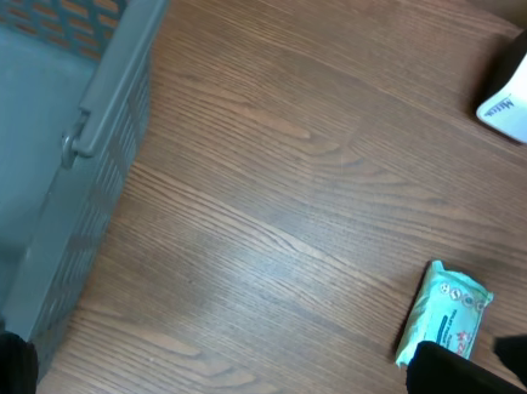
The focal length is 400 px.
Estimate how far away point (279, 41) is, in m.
0.480
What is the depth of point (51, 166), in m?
0.436
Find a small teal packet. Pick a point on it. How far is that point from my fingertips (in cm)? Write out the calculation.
Where the fingertips would meet: pixel (215, 359), depth ≈ 9.5 cm
Small teal packet: pixel (453, 298), depth ≈ 43.9 cm
Forward = object depth − fingertip depth = 43.9 − 9.5 = 34.4 cm
Right of the fingertips ≈ 26.3 cm
Down from the fingertips ≈ 5.5 cm
Total distance = √(forward² + right² + down²) = √(34.4² + 26.3² + 5.5²) = 43.6 cm
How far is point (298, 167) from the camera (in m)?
0.465
